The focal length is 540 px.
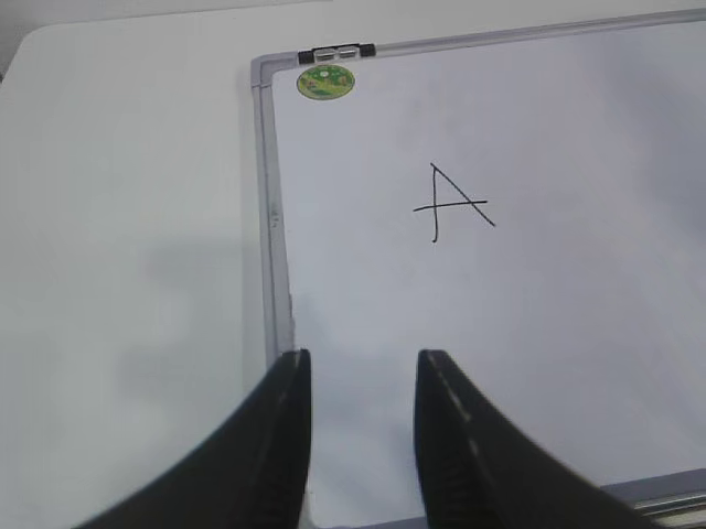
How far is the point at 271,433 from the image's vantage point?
0.082 metres

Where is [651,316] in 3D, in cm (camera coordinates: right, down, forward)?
(19.7, 4.5, 36.5)

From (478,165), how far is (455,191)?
0.118 feet

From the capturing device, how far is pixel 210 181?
444 mm

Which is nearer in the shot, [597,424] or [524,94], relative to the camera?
[597,424]

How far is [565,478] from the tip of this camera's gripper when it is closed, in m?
0.053

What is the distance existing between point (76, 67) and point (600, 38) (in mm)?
525

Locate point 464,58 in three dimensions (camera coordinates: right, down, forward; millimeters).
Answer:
(108, -189, 540)

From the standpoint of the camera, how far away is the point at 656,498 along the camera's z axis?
0.292 meters

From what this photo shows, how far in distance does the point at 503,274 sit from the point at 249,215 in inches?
7.74

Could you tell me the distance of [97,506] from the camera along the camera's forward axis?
0.952ft

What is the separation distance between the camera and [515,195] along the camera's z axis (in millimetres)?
432

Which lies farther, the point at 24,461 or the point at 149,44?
the point at 149,44

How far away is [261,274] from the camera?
38.6 centimetres

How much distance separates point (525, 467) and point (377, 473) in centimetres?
24.5

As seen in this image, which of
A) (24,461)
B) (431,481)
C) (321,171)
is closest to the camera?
(431,481)

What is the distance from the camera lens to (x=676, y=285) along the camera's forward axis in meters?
0.379

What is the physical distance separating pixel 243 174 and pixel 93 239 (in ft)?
0.406

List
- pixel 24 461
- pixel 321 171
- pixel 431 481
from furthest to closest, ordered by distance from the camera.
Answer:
pixel 321 171
pixel 24 461
pixel 431 481

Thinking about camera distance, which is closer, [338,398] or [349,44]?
[338,398]

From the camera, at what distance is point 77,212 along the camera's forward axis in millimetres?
419

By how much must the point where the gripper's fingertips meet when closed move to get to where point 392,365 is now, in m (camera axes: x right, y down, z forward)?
(0.020, 0.041, 0.221)

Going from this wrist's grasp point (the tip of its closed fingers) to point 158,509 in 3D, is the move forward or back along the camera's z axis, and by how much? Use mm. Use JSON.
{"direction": "back", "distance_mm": 58}

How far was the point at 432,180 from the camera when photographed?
1.450 feet

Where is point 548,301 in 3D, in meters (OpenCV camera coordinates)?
(0.132, 0.036, 0.373)

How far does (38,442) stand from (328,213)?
236mm

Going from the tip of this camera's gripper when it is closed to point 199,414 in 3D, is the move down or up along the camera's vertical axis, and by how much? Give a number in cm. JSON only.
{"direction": "down", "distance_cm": 6.6}
